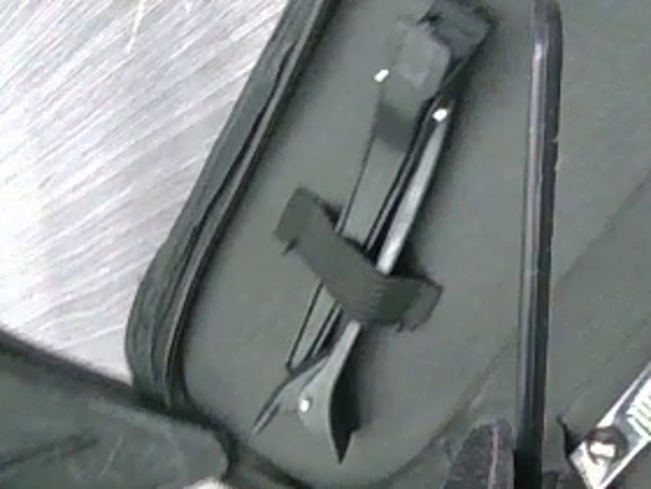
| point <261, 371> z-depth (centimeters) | 32 |
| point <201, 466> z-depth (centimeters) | 29 |
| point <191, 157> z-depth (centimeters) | 39 |
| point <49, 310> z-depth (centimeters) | 51 |
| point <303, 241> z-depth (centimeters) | 29 |
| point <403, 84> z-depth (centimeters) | 25 |
